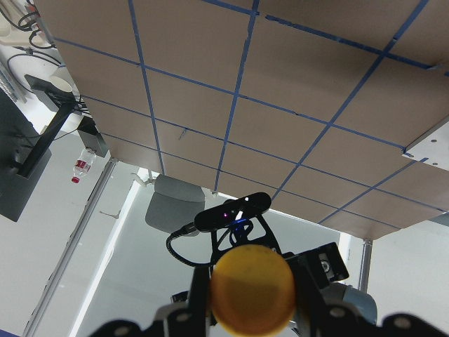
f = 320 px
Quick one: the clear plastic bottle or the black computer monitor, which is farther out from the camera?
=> The clear plastic bottle
